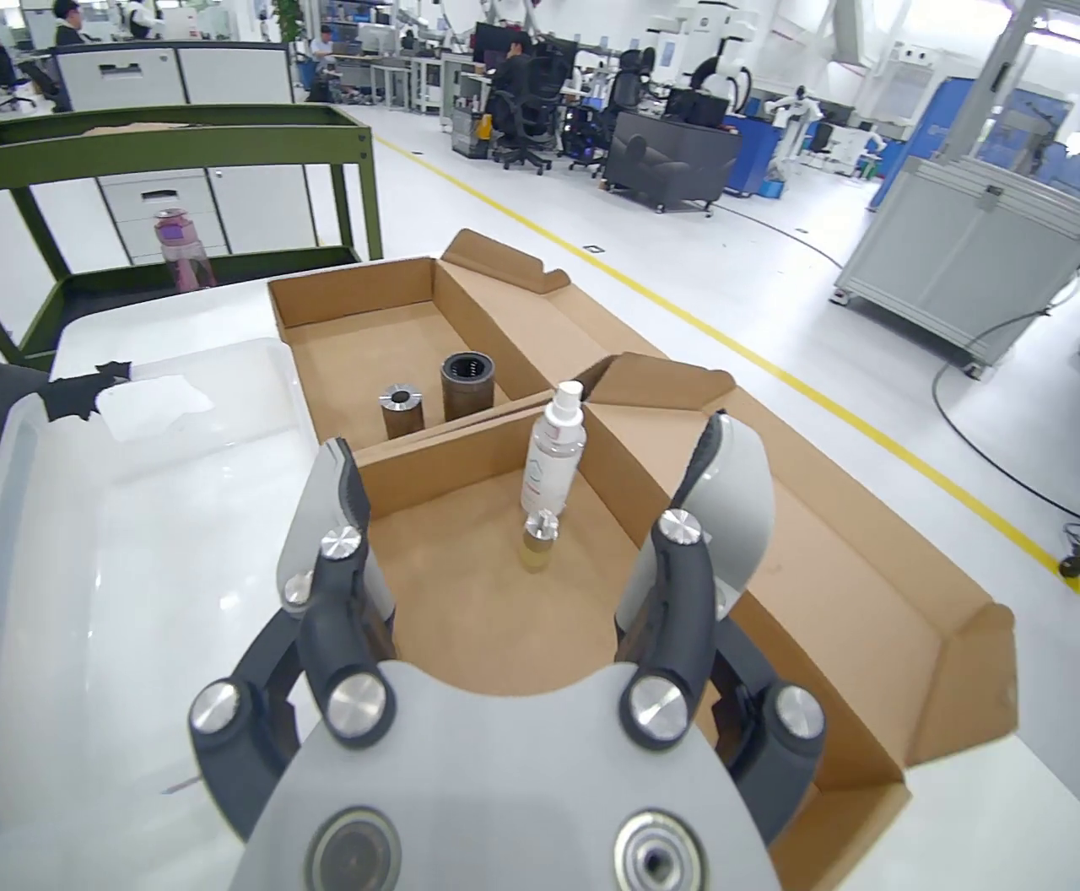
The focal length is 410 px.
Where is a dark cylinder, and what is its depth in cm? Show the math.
Location: (467, 372)
Endpoints: (442, 387), (494, 383)
Size in pixels = sqrt((494 - 442)^2 + (387 - 383)^2) = 52 px
Real size: about 4.8 cm
Depth = focal length * real size / size in pixels = 410 * 4.8 / 52 = 37.8 cm
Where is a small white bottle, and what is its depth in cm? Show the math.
Location: (557, 444)
Endpoints: (529, 442), (581, 453)
Size in pixels = sqrt((581 - 529)^2 + (453 - 442)^2) = 53 px
Real size: about 3.9 cm
Depth = focal length * real size / size in pixels = 410 * 3.9 / 53 = 30.2 cm
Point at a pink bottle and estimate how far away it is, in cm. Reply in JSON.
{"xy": [181, 249], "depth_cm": 73.6}
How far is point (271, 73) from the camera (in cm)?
129.5
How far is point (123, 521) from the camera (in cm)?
31.7
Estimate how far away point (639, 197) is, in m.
3.74
